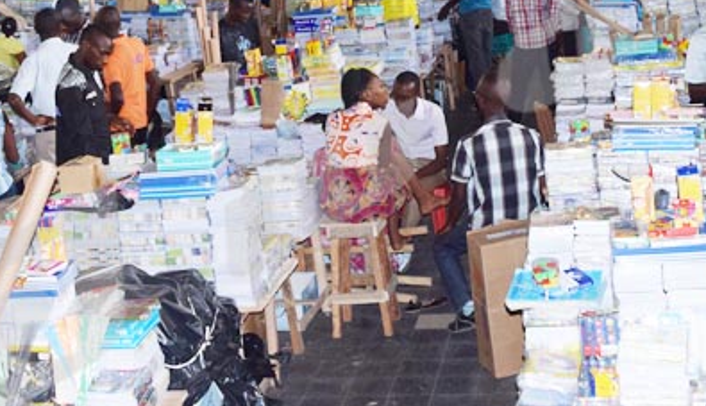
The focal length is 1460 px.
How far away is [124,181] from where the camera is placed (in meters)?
7.92

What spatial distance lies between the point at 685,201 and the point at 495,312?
2.00 meters

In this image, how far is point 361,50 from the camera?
12.7 m

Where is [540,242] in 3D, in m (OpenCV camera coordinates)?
(0.84, 0.18, 6.49)

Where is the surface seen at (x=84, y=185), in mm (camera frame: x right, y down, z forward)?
(-1424, -97, 7815)

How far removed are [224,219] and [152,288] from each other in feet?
2.88

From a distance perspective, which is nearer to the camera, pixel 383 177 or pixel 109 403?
pixel 109 403

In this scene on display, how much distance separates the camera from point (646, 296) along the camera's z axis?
19.5ft

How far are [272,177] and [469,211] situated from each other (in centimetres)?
117

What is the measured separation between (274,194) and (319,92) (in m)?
2.41

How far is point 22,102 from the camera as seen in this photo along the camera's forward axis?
10798 millimetres

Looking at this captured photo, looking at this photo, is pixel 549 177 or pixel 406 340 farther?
pixel 406 340

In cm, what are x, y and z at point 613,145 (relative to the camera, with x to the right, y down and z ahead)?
(130, -28, 724)

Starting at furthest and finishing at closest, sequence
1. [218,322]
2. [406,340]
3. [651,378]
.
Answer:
[406,340] → [218,322] → [651,378]

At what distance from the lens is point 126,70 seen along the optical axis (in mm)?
11072

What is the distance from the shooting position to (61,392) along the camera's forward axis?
19.8ft

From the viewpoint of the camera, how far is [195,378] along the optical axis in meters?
6.68

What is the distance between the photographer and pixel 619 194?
7.24m

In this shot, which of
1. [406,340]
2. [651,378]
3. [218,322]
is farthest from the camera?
[406,340]

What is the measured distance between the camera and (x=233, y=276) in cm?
764

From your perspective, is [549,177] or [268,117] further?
[268,117]

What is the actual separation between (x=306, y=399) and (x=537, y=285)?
2.29m

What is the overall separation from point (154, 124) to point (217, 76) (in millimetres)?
1592
